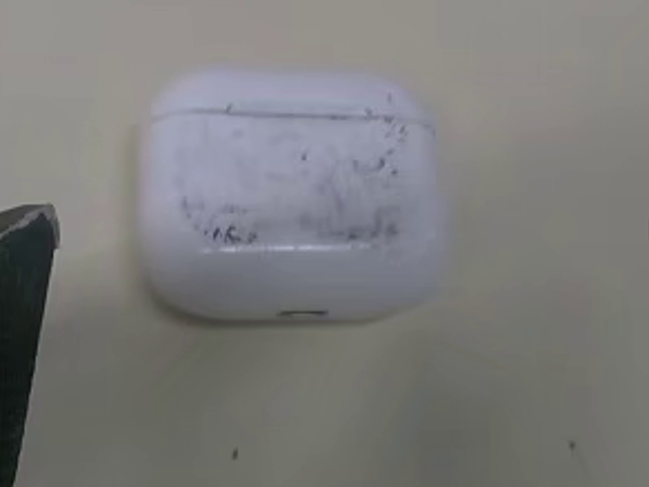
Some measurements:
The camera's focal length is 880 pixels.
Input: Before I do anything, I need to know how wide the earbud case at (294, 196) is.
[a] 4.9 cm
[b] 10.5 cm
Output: [a] 4.9 cm
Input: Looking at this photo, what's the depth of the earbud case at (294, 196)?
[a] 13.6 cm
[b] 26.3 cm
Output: [a] 13.6 cm
